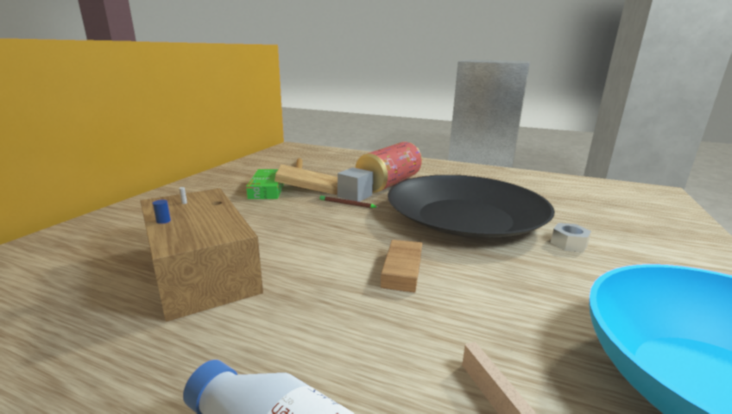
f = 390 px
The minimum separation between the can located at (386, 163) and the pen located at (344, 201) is 5.3 centimetres.
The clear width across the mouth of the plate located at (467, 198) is 22.0 centimetres.
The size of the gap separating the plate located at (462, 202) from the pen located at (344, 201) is 2.7 centimetres.
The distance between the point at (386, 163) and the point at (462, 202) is 13.5 centimetres.
